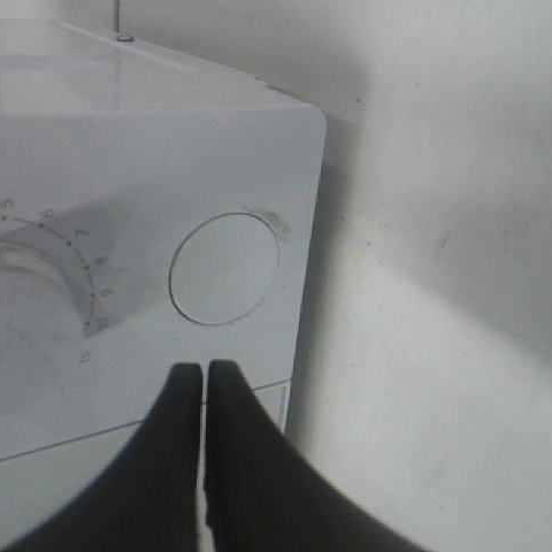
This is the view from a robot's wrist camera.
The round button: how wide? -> 1.4 inches
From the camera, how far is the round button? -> 6.5 inches
